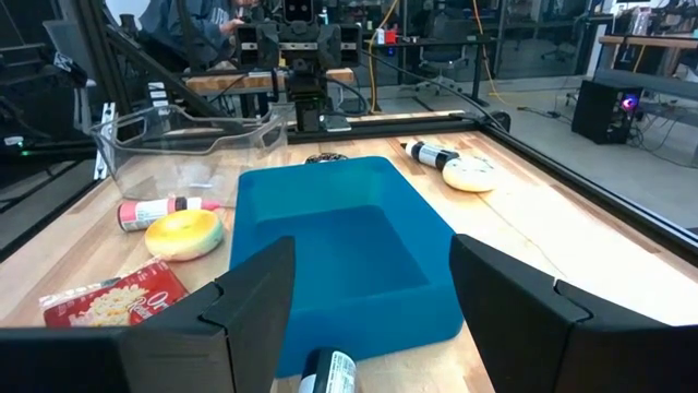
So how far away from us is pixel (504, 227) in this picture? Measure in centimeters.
Roughly 42.3 cm from the viewpoint.

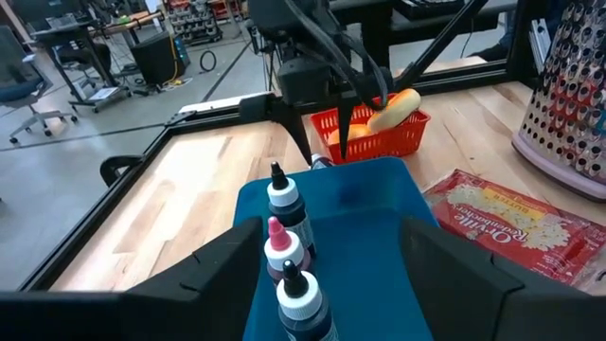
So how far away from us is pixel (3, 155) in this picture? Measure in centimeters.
Roughly 315.4 cm from the viewpoint.

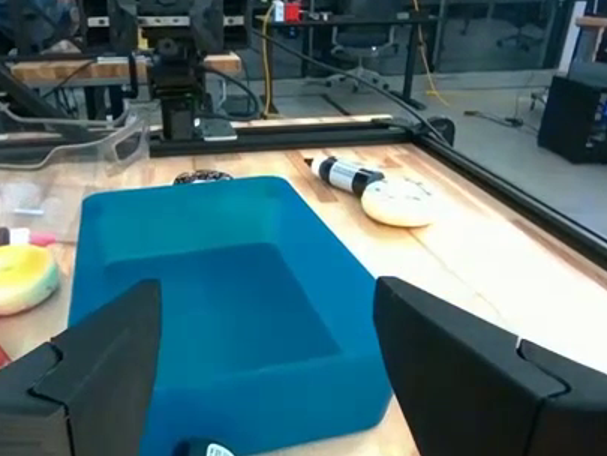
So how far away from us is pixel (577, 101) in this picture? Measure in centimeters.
Roughly 336.6 cm from the viewpoint.

